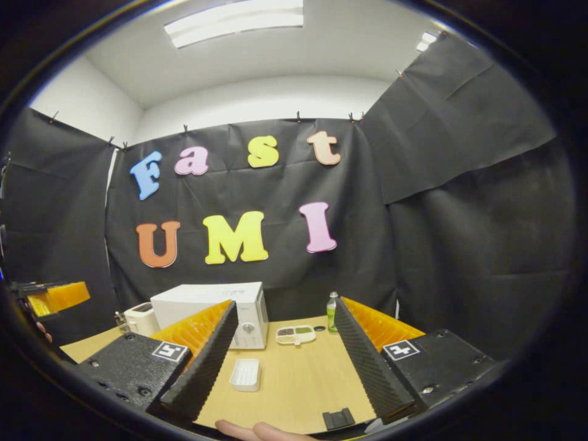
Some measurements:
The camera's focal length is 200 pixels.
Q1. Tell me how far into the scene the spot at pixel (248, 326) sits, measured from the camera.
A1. About 556 mm

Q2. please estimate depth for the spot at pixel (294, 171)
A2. About 1119 mm

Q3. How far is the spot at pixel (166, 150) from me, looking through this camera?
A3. About 1046 mm

